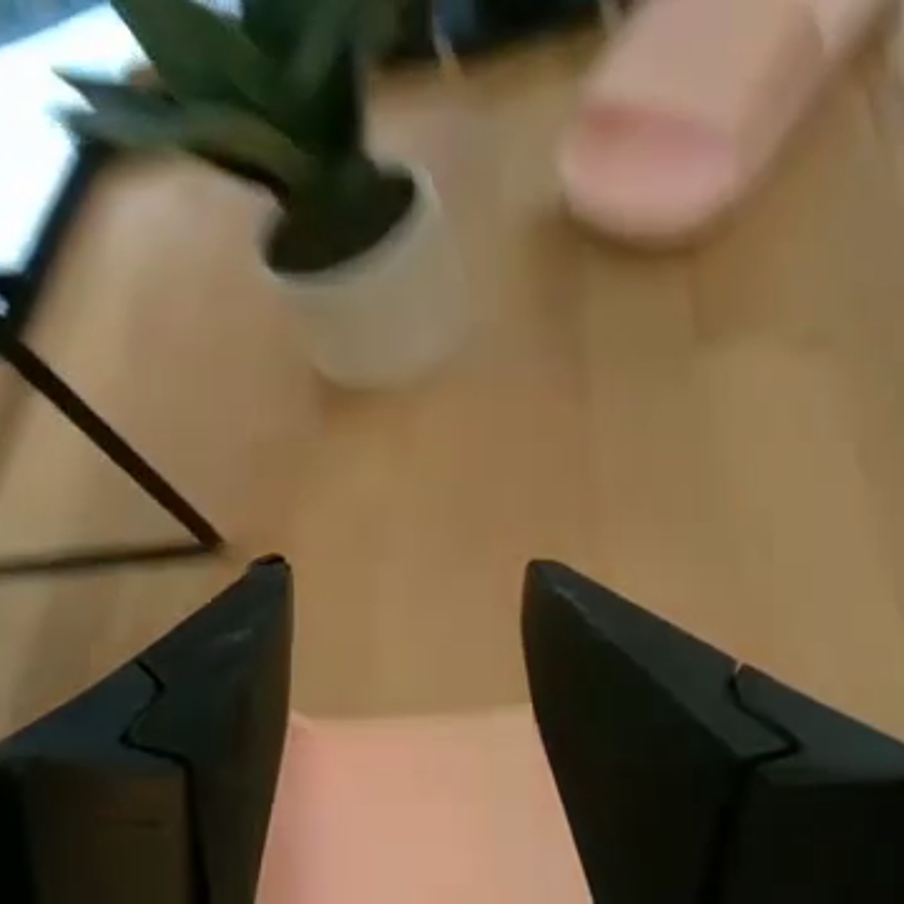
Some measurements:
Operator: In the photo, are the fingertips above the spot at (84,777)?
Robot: yep
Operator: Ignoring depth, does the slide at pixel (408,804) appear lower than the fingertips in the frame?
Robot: yep
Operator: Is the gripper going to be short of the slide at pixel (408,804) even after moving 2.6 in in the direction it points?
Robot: yep
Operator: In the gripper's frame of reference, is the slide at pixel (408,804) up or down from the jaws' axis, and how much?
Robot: down 6.4 in
